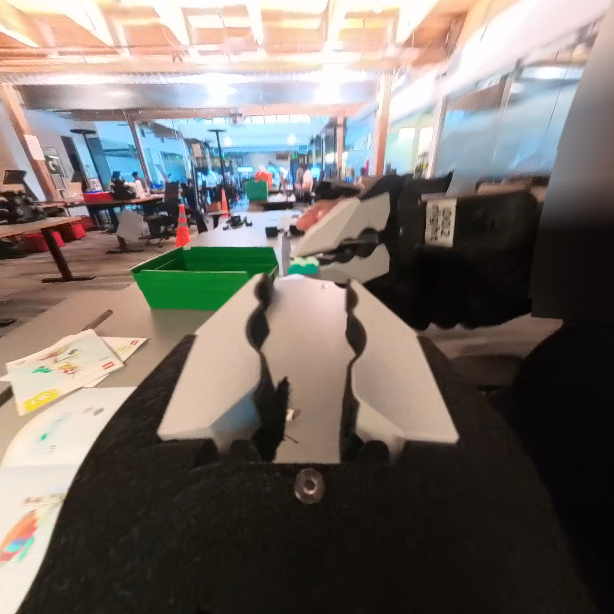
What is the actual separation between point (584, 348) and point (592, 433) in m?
0.074

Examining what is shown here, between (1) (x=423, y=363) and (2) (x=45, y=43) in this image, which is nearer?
(1) (x=423, y=363)

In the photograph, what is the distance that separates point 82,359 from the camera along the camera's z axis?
1.480ft

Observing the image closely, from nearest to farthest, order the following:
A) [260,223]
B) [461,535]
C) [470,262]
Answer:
[461,535] → [470,262] → [260,223]

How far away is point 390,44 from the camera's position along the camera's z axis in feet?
15.111

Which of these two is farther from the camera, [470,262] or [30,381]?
[30,381]

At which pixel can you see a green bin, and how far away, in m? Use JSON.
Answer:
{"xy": [202, 279], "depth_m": 0.564}

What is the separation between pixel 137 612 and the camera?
0.036 m

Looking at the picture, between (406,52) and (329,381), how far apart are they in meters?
6.905

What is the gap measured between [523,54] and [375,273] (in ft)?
19.015

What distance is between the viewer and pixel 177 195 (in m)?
4.397

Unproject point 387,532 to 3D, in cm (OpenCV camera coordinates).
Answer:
(1.4, 3.8, 4.4)

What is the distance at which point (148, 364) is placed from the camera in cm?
44.2

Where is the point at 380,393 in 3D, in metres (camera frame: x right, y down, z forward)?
(0.021, 0.024, 0.072)

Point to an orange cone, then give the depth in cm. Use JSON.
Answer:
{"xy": [182, 226], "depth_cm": 359.8}

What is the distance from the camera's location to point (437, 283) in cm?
35.0

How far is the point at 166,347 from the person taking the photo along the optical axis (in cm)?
48.3

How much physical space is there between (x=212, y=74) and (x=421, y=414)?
260.06 inches

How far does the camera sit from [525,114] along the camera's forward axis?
3.799 meters
